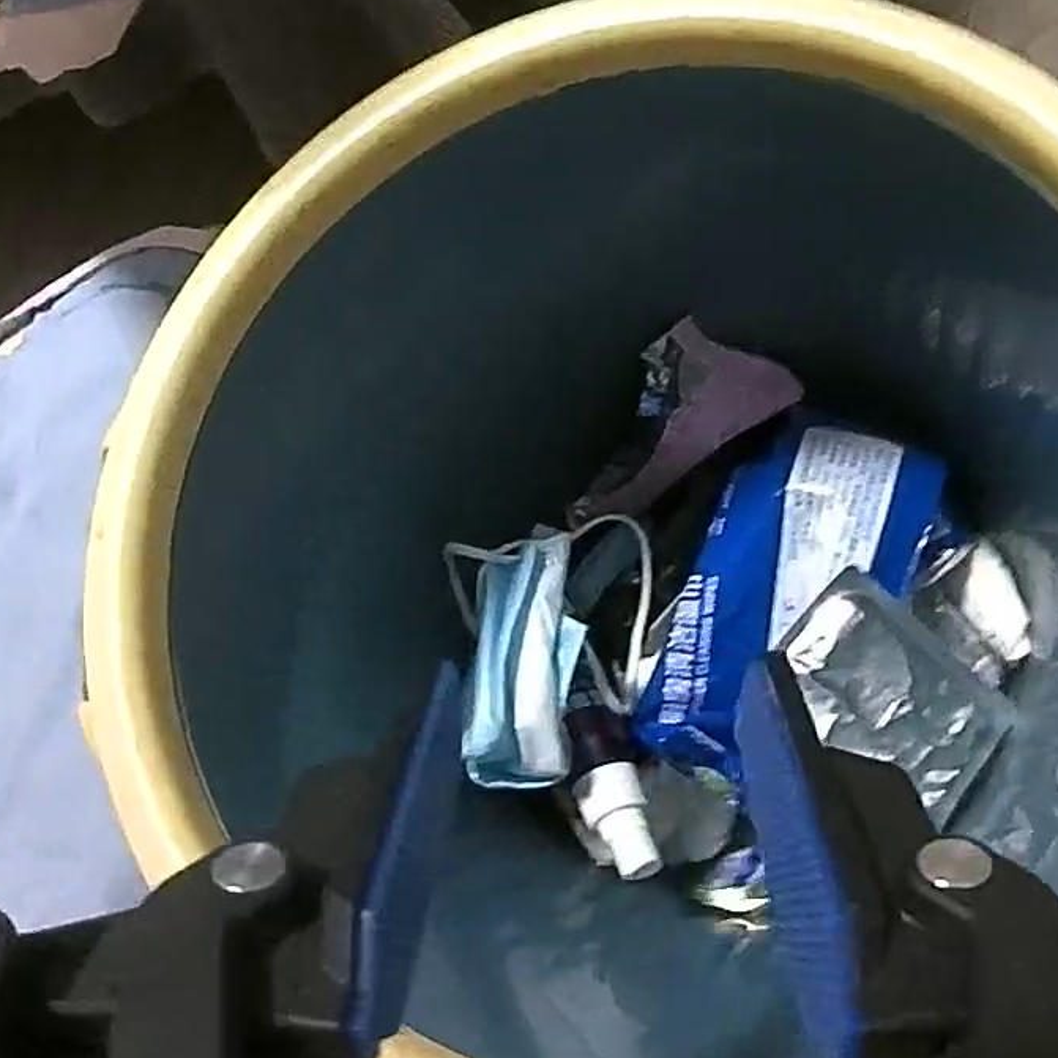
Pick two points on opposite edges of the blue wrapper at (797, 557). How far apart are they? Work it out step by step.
Physical size ≈ 13.5 cm
Edge pixels: (638, 738), (897, 445)
Size in the image = √((897 − 638)² + (738 − 445)²) = 391 px
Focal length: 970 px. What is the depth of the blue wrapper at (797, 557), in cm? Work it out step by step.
Distance from the camera = focal length × physical size ÷ size in the image = 970 × 13.5 ÷ 391 = 33.5 cm
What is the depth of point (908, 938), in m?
0.072
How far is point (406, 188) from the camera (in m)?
0.243
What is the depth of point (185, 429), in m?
0.224
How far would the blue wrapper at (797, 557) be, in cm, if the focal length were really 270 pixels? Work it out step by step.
Distance from the camera = focal length × physical size ÷ size in the image = 270 × 13.5 ÷ 391 = 9.3 cm
